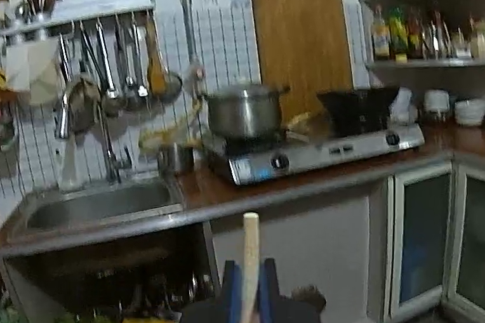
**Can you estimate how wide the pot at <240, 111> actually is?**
0.24 metres

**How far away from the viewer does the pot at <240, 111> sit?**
1.23 metres

